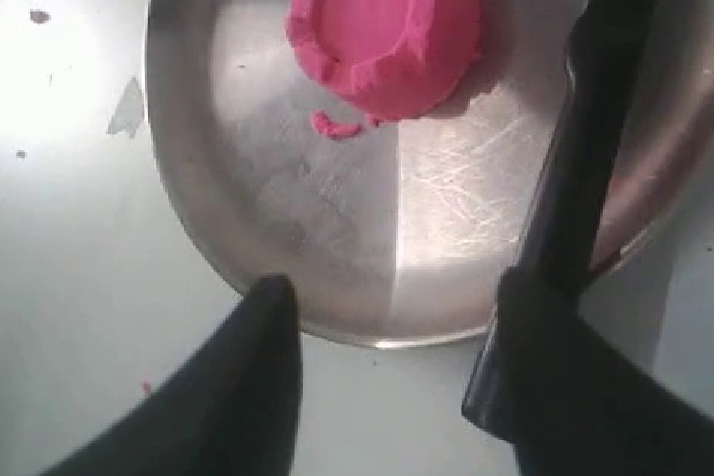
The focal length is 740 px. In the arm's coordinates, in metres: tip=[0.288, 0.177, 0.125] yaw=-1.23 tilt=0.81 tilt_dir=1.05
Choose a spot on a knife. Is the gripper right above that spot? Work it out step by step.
Knife: pixel (600, 107)
Spot straight below the gripper: (608, 335)
Gap right in the picture ~ 0.010 m
Gap up in the picture ~ 0.063 m
Picture right, in the arm's axes = (cos(yaw), sin(yaw)) = (cos(-1.23), sin(-1.23)) = (0.334, -0.942)
Picture up, in the arm's axes = (-sin(yaw), cos(yaw)) = (0.942, 0.334)
Move = gap right * picture right + gap up * picture up = 0.010 * (0.334, -0.942) + 0.063 * (0.942, 0.334) = (0.063, 0.012) m
New position = tip + move = (0.288, 0.177) + (0.063, 0.012) = (0.351, 0.189) m
Length of the move = sqrt(0.063**2 + 0.012**2) = 0.064 m
Lined up (within 0.02 m)? 0.064 >= 0.02, so no
